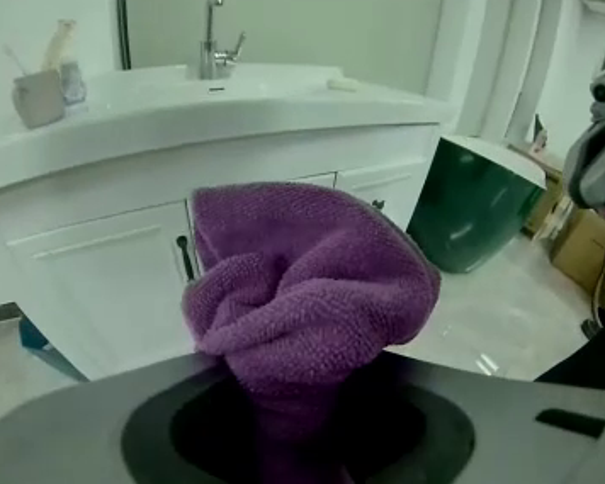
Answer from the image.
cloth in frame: yes
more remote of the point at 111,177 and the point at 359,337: point at 111,177
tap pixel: 206,58
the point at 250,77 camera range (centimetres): 68
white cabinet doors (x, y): 114,277
